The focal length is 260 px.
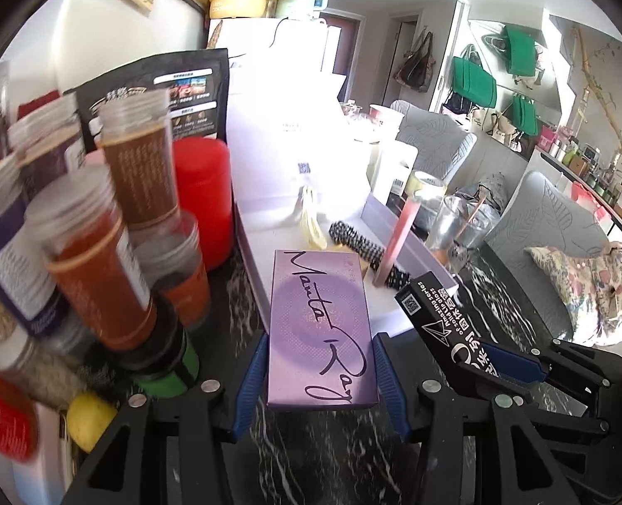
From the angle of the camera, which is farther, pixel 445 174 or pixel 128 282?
pixel 445 174

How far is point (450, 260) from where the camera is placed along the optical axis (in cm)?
34.0

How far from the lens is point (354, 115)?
45.0cm

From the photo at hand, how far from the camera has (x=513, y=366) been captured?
0.110 m

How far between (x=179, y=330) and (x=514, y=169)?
8.022 ft

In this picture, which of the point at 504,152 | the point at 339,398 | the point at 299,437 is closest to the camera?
the point at 339,398

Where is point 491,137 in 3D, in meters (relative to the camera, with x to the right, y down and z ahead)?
(1.660, -1.108, 1.763)

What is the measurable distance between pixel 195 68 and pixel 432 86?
81.01 inches

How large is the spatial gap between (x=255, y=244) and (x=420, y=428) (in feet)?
1.077

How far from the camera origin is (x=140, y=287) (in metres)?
0.142

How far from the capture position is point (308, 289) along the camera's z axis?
0.429 feet

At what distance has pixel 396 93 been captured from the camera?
2453 mm

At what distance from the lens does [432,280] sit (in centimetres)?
14.9

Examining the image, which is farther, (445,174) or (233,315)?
(445,174)

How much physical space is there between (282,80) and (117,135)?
36.0 cm

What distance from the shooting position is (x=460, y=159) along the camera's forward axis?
1.982 ft

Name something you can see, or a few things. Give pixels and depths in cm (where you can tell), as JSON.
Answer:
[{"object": "jars", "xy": [90, 255]}, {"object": "purple box", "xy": [322, 326], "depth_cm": 11.8}]

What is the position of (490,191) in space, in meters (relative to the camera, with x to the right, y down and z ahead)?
(1.456, -0.526, 1.678)
